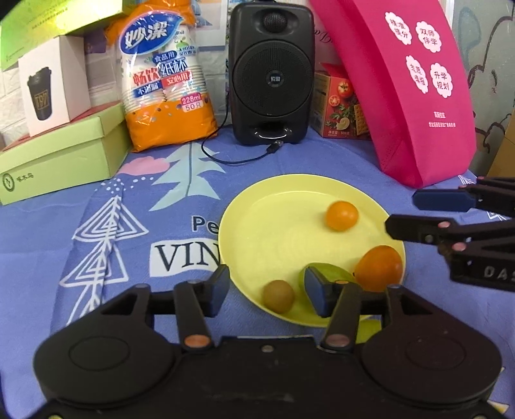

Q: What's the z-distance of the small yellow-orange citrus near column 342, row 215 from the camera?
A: 9.2 inches
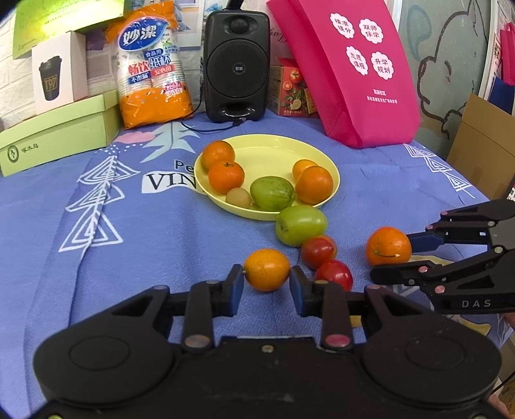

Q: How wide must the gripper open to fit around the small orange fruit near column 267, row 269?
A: 1.2 inches
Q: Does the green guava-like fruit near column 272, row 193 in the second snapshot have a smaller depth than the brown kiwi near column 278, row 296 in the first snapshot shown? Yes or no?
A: no
